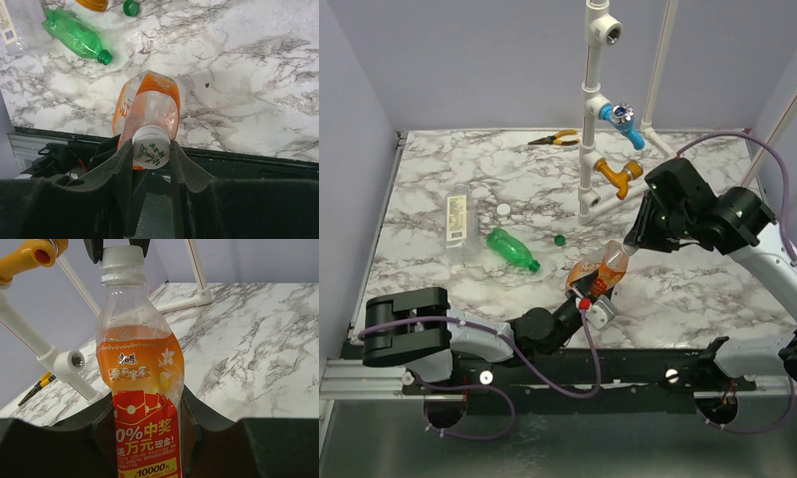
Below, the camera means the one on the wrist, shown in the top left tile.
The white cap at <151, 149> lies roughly 5 millimetres from the fingertips.
